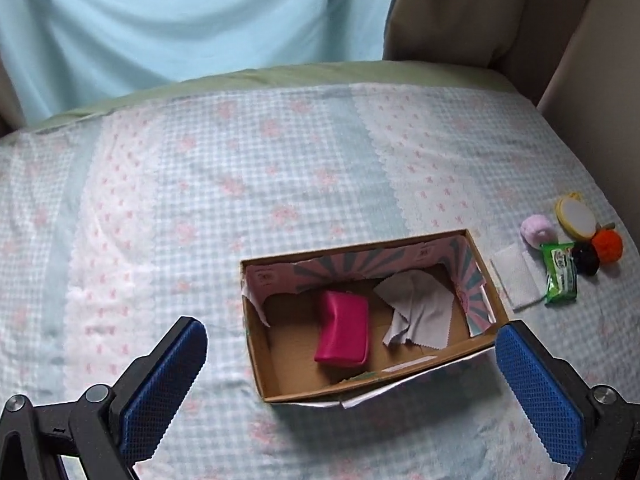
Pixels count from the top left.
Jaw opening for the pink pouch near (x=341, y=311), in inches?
2.4
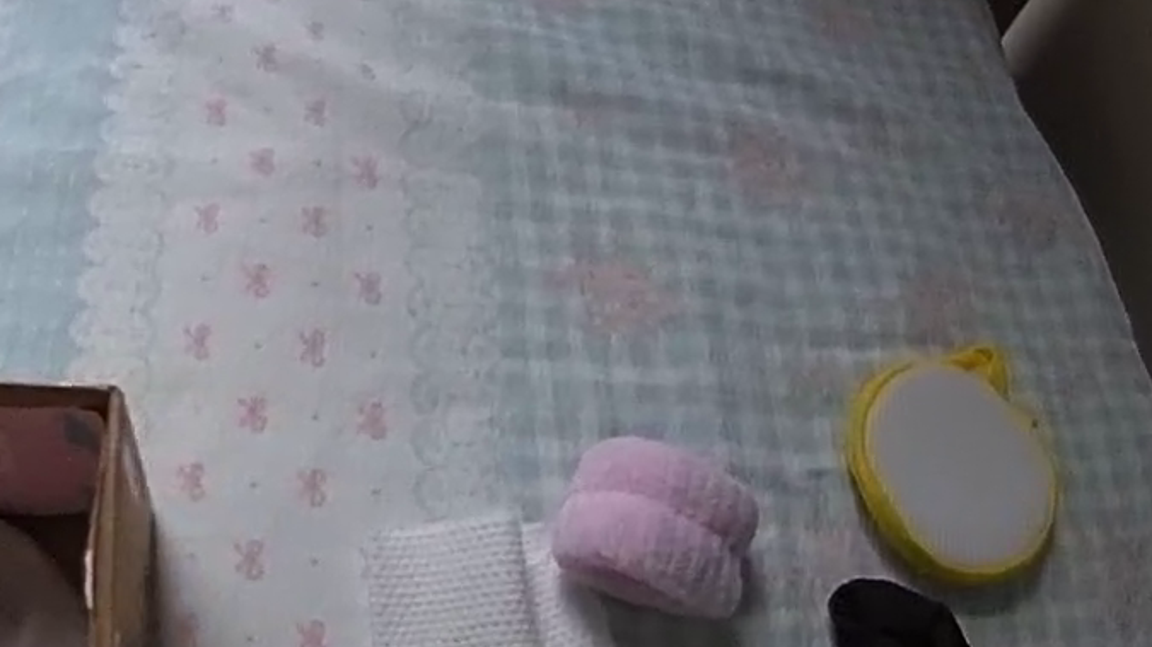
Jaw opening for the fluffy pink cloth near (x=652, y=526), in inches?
2.8
